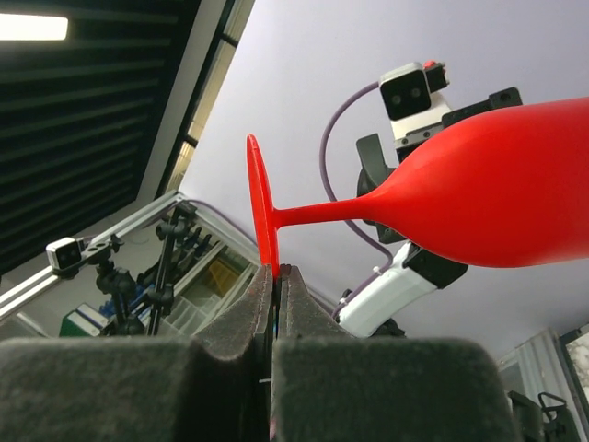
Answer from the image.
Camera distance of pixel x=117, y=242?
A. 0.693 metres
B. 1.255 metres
A
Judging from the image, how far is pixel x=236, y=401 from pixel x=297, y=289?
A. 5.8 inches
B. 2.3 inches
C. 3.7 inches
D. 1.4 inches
B
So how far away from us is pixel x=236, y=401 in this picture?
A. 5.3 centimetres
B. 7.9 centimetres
A
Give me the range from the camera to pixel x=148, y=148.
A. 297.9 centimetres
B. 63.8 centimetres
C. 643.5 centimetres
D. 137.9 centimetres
A
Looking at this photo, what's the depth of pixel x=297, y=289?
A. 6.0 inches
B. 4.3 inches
B
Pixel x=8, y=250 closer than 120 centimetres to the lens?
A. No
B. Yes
A
